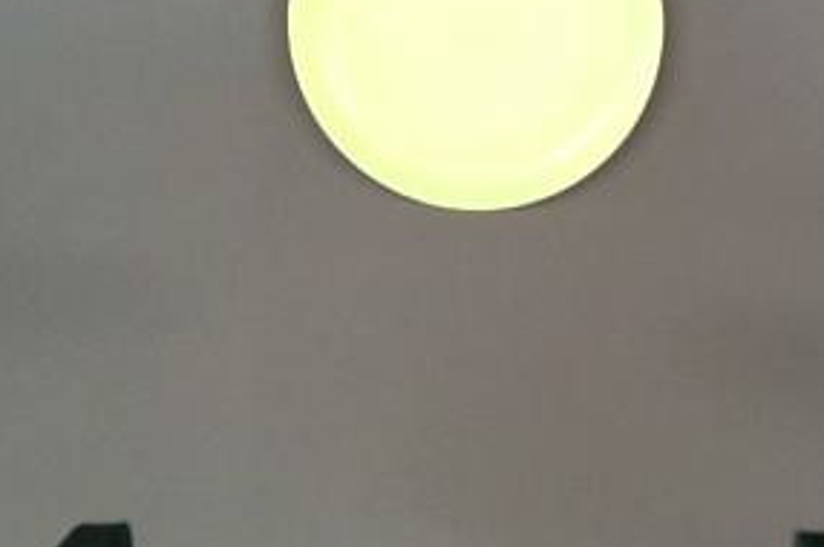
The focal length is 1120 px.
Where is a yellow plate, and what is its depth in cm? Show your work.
Position in the image: (473, 21)
Endpoints: (289, 23), (661, 23)
Size in the image = 661 − 289 = 372 px
Physical size ≈ 18.4 cm
Depth = focal length × physical size ÷ size in the image = 1120 × 18.4 ÷ 372 = 55.4 cm
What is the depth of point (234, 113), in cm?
57.6
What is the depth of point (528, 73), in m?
0.566
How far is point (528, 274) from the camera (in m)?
0.593
